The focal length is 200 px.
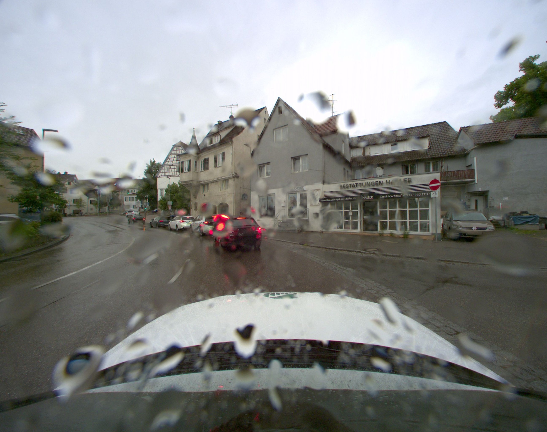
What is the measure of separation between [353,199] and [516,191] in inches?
576

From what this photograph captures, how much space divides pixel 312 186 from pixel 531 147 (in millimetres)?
17826

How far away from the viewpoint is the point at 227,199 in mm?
22850

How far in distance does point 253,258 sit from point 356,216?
9483 mm

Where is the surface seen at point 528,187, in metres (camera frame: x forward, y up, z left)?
(16.41, 2.19, -20.19)

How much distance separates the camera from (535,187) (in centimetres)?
1625

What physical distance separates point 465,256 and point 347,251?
3.96 meters

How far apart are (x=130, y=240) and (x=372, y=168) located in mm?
23273

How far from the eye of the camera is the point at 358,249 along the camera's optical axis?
8.46 m

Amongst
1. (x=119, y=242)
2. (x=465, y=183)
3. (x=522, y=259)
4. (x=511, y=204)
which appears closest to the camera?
(x=522, y=259)

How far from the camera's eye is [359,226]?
1372 centimetres

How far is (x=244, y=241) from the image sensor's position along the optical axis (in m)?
8.23

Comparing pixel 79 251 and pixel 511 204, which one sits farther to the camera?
pixel 511 204

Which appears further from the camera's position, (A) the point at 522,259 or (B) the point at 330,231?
(B) the point at 330,231

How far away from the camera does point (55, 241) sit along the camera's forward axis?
12.5m

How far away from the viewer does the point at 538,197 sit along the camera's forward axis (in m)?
16.2

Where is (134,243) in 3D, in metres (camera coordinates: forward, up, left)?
(11.52, -1.61, 8.07)

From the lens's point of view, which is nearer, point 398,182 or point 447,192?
point 398,182

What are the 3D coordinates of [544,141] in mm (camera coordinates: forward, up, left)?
(16037, 5636, -20906)

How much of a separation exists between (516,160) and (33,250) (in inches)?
1284

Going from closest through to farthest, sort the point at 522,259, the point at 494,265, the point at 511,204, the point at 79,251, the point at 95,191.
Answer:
the point at 494,265
the point at 522,259
the point at 79,251
the point at 511,204
the point at 95,191

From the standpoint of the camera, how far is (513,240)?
35.2 feet

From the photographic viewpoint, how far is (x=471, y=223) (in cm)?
1110
